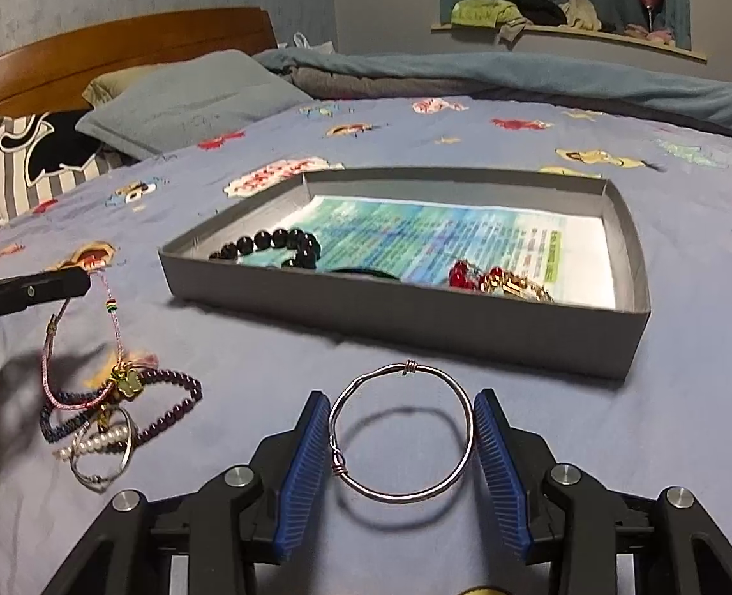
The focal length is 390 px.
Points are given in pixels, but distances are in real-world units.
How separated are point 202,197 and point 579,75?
103.8 cm

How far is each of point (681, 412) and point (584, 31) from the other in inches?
90.83

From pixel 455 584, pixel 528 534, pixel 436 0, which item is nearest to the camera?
pixel 528 534

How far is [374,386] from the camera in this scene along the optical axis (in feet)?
0.527

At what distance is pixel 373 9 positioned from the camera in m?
1.987

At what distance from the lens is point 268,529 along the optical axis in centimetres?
6.6

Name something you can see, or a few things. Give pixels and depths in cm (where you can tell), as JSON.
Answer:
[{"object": "wooden headboard", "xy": [85, 54]}, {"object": "black bead bracelet", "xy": [276, 242]}, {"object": "grey tray", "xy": [404, 309], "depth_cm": 17.0}, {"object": "silver wire bangle", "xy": [401, 431]}]

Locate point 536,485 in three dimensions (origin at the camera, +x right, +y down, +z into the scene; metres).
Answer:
(0.036, 0.040, 0.071)

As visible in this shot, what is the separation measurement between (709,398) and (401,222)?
0.252 m

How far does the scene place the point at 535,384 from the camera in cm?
14.6

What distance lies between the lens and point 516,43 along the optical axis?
176.7 centimetres

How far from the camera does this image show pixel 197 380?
0.586 feet

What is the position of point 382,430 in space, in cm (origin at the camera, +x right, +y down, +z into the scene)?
(0.6, 5.0, 14.1)

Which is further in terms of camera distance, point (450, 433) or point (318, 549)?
point (450, 433)

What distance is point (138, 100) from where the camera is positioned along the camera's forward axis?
0.844 metres

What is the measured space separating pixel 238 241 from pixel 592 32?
226.5cm

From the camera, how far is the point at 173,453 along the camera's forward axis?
0.147m

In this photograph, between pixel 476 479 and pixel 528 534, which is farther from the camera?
pixel 476 479
